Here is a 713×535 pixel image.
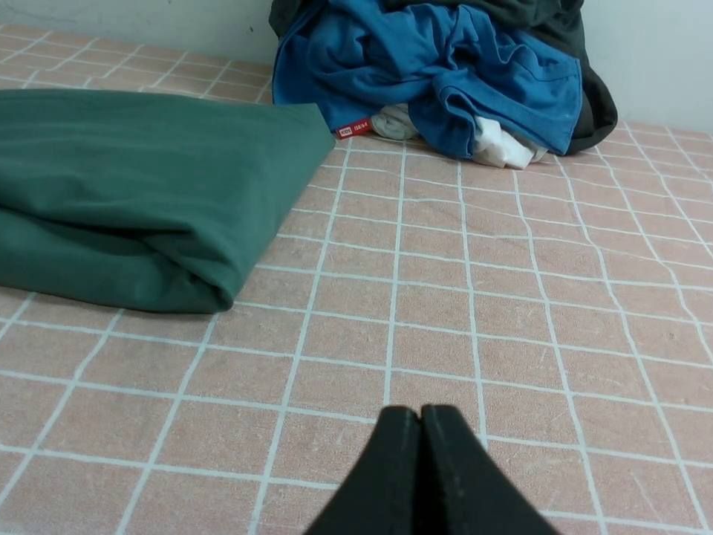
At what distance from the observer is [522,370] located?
361 millimetres

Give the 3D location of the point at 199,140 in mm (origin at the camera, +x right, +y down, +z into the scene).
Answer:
(-102, -83, 450)

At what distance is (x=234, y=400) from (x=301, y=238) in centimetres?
15.4

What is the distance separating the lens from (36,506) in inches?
10.46

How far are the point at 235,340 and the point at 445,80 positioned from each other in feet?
1.018

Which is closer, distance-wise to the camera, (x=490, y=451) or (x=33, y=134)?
(x=490, y=451)

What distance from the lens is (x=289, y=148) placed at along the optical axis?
46.8 cm

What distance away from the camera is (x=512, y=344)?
0.379 m

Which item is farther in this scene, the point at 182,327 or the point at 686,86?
the point at 686,86

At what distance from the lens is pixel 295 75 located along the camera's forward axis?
598mm

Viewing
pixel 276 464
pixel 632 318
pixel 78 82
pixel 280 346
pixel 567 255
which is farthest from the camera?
pixel 78 82

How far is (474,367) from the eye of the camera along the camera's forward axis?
359 millimetres

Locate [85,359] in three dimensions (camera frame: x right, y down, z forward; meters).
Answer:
(-0.131, 0.045, 0.336)

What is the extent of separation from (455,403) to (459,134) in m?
0.297

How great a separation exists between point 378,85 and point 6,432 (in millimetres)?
392

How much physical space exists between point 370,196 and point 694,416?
272mm

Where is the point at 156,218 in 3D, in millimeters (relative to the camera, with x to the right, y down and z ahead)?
(-106, -26, 368)

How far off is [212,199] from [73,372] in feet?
0.403

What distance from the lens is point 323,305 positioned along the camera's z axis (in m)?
0.392

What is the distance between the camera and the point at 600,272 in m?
0.457

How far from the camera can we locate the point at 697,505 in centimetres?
29.5

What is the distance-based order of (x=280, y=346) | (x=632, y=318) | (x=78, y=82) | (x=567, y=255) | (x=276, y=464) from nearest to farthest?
1. (x=276, y=464)
2. (x=280, y=346)
3. (x=632, y=318)
4. (x=567, y=255)
5. (x=78, y=82)

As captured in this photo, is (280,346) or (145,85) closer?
(280,346)
